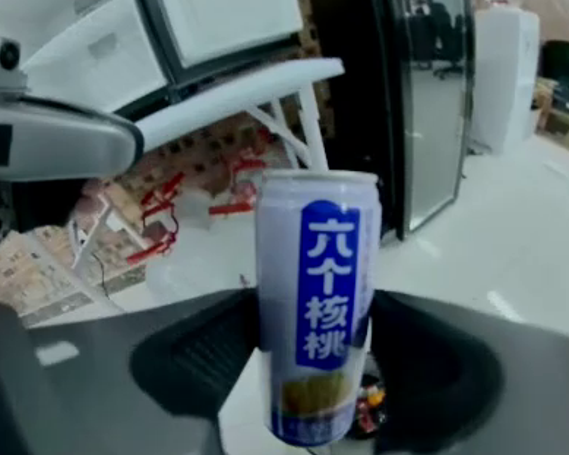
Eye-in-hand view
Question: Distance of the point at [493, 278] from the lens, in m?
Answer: Roughly 0.60 m.

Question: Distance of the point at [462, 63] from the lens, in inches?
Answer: Roughly 17 in.

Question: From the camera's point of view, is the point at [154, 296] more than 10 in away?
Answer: Yes.

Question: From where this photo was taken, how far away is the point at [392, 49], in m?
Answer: Roughly 0.38 m.

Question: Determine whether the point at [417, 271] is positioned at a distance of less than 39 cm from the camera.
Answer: No.

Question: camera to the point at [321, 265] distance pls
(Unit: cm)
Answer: Roughly 7 cm.

